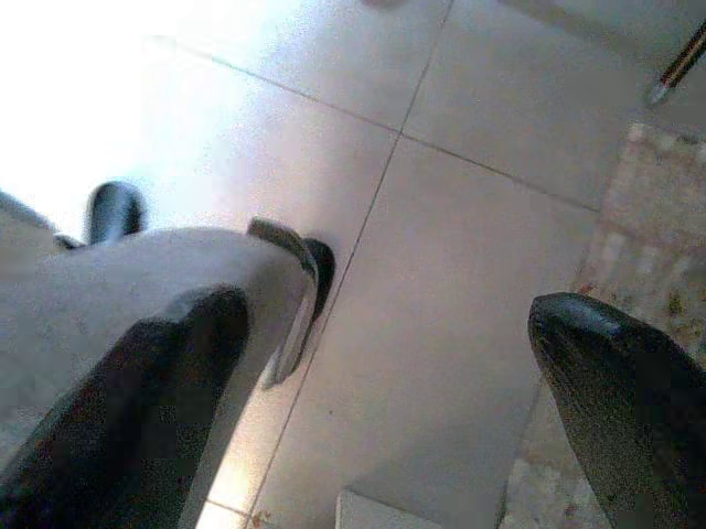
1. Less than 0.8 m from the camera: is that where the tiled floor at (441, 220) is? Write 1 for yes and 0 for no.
1
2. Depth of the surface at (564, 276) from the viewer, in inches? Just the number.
23.9
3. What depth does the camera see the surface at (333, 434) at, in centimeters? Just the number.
62.2
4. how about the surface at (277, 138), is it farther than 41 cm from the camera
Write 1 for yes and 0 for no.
1
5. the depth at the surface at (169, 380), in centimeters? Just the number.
6.7
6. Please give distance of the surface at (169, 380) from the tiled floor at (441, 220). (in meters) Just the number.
0.560
